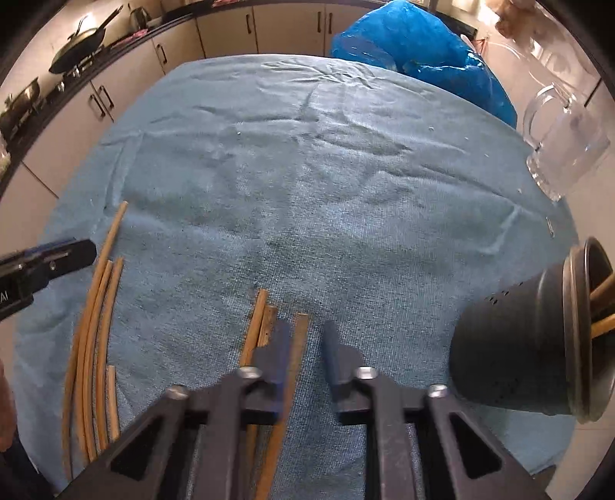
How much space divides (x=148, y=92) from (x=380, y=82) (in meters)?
0.340

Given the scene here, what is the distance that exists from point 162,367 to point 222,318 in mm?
51

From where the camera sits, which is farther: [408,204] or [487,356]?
[408,204]

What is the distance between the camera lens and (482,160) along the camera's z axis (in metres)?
0.173

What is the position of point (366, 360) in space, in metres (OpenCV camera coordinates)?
(0.035, 0.051, 0.117)

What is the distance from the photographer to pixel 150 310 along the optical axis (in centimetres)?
12.5

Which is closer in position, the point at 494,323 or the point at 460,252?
the point at 494,323

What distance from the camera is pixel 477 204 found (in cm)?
15.2

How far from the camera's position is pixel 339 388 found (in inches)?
2.87

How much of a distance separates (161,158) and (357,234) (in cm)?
18.2

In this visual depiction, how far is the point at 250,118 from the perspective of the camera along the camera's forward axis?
18.4 cm

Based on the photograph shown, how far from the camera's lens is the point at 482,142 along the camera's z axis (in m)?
0.185

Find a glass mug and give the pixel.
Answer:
(565, 134)

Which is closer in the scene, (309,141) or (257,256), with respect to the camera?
(257,256)

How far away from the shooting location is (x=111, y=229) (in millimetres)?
146

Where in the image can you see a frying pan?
(77,40)

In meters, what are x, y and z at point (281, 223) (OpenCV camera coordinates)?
(-0.013, -0.027, 0.144)

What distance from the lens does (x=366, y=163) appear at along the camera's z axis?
0.163 meters

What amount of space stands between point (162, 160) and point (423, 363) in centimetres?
25.4
